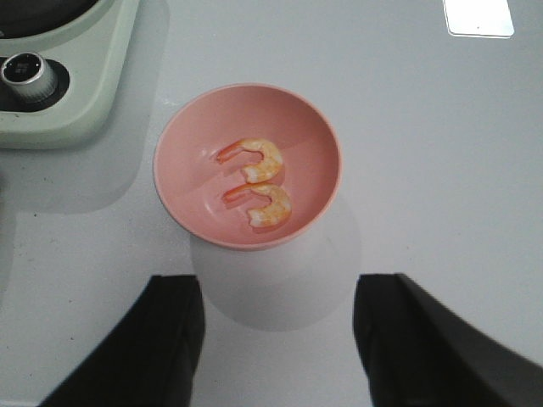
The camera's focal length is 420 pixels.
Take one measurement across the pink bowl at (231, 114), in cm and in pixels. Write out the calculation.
Real size: about 13.3 cm
Opposite edges: (153, 167), (340, 167)
Size in pixels = 340 - 153 = 187 px
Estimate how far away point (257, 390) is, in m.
0.29
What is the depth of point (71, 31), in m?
0.34
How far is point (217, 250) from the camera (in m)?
0.34
